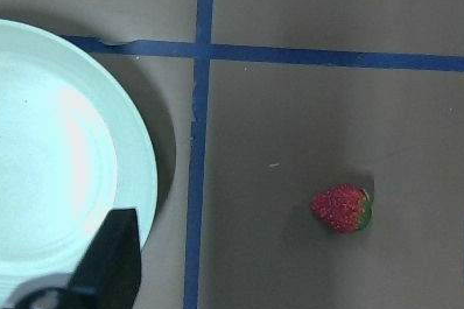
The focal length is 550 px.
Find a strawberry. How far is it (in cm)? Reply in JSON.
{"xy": [342, 206], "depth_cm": 35.6}
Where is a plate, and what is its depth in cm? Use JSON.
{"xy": [13, 141], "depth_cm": 34.2}
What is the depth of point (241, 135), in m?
0.354
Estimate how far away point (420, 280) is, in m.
0.382
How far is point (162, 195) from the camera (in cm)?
36.1
